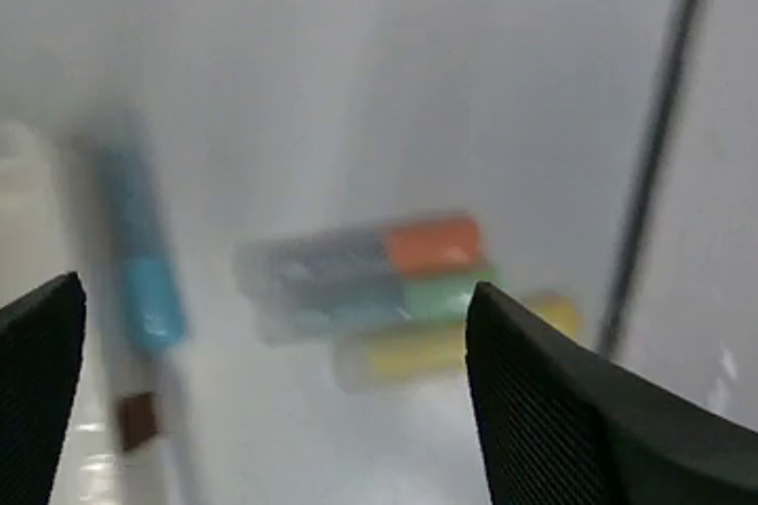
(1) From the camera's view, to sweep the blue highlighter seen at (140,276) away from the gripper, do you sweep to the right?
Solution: No
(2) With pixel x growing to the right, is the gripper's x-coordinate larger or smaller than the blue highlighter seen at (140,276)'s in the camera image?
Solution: Larger
